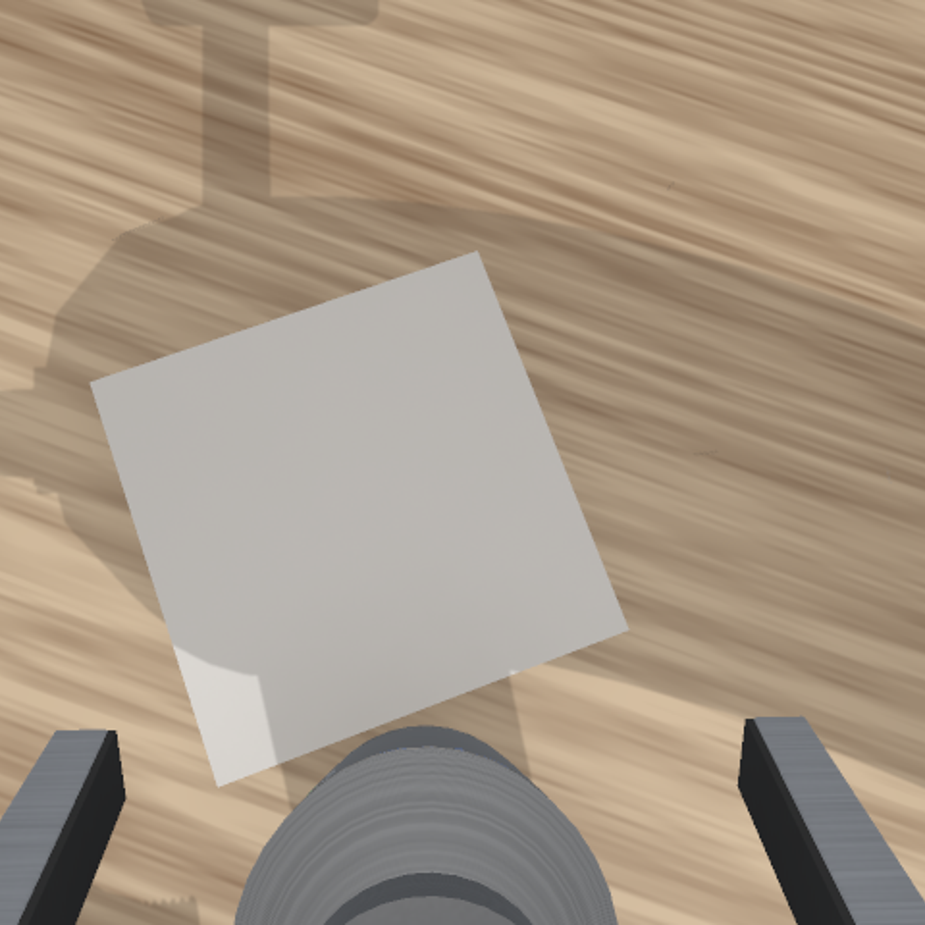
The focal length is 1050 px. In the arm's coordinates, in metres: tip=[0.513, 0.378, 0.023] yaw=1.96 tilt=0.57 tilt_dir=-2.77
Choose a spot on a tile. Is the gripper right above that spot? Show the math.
Tile: at (353, 515)
Going straight down, the gripper lands at: (432, 753)
Offset right in the image ≈ -0.016 m
Offset up in the image ≈ 0.047 m
Image right, in the arm's axes = (cos(yaw), sin(yaw)) = (cos(1.96), sin(1.96)) = (-0.379, 0.925)
Image up, in the arm's axes = (-sin(yaw), cos(yaw)) = (-0.925, -0.379)
Move = offset right * image right + offset up * image up = -0.016 * (-0.379, 0.925) + 0.047 * (-0.925, -0.379) = (-0.037, -0.033) m
Goal = tip + move = (0.513, 0.378) + (-0.037, -0.033) = (0.476, 0.345) m
Length of the move = sqrt((-0.037)^2 + (-0.033)^2) = 0.050 m
Lined up (within 0.02 m)? 0.050 >= 0.02, so no
